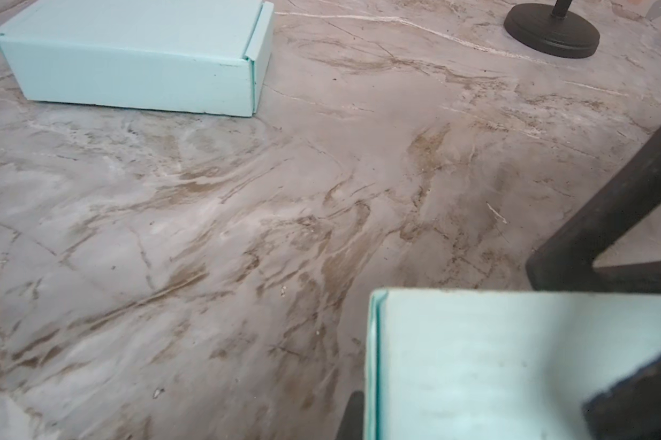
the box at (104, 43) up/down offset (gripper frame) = up by 7 centimetres
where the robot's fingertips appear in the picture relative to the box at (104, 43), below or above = below
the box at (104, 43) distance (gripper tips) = 27 centimetres
